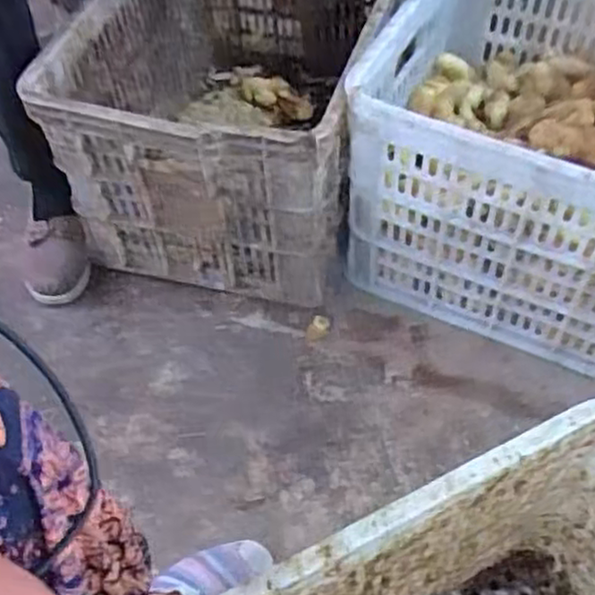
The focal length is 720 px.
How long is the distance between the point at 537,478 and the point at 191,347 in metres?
0.493

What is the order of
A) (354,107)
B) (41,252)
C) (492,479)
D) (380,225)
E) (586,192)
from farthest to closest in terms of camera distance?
(41,252) → (380,225) → (354,107) → (586,192) → (492,479)

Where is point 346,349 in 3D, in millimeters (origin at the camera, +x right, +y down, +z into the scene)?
(63, 70, 916)

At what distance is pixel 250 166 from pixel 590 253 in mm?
366

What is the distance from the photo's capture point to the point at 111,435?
833 mm

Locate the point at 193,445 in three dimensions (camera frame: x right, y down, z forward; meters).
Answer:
(-0.121, 0.175, 0.826)

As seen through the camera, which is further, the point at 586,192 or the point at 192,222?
the point at 192,222

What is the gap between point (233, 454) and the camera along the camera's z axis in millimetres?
816

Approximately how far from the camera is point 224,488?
2.597ft

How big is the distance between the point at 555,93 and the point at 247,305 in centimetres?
46.7

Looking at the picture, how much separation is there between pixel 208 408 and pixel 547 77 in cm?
59.0

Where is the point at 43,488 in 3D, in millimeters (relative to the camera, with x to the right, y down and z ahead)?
(-141, 107, 388)

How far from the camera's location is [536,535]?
2.242ft

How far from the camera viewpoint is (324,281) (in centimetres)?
92.2

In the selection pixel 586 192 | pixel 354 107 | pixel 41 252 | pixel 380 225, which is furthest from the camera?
pixel 41 252

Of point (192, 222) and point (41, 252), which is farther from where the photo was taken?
point (41, 252)

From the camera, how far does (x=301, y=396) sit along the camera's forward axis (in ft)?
2.832

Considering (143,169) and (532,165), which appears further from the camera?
(143,169)

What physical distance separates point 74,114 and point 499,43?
0.579m

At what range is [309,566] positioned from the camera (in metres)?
0.449

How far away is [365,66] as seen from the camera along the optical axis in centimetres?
81.1

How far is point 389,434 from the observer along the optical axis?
2.733 ft

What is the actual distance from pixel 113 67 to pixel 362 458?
0.606 m
